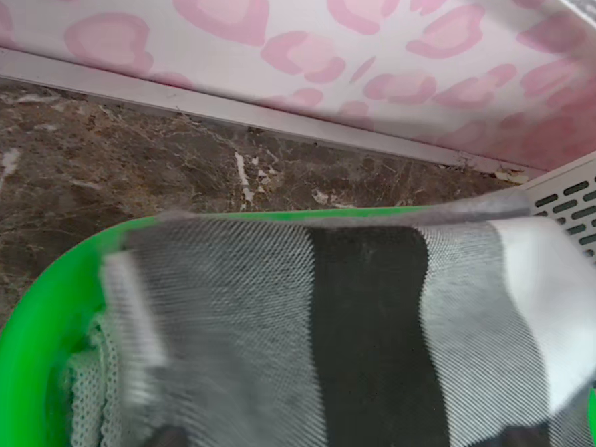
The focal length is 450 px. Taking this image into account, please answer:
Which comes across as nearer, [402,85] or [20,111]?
[20,111]

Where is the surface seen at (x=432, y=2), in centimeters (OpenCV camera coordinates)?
(9.5, -14.6, 29.8)

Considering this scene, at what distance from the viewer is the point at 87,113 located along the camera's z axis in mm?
313

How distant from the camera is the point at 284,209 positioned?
366 millimetres

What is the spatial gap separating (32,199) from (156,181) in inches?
2.83

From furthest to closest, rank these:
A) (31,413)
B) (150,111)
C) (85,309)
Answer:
(150,111) > (85,309) > (31,413)

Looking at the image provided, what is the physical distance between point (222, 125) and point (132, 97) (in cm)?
6.6

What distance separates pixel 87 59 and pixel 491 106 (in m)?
0.35

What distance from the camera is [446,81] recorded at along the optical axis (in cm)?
38.3

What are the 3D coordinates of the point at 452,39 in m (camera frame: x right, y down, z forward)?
(0.122, -0.136, 0.334)

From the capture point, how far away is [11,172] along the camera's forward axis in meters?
0.28

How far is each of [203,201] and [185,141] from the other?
0.04 meters

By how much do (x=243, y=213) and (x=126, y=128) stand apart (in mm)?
97

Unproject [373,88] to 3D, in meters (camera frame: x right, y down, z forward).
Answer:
(0.067, -0.110, 0.379)

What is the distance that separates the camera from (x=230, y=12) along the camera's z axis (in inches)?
11.38

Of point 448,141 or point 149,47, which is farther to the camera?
point 448,141

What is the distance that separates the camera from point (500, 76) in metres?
0.39

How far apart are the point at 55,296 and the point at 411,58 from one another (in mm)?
290

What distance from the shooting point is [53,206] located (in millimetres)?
287

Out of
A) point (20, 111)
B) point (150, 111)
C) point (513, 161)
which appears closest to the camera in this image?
point (20, 111)

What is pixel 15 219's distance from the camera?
27.5 cm

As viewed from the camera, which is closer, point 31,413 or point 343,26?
point 31,413

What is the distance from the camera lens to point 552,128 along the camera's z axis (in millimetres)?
485
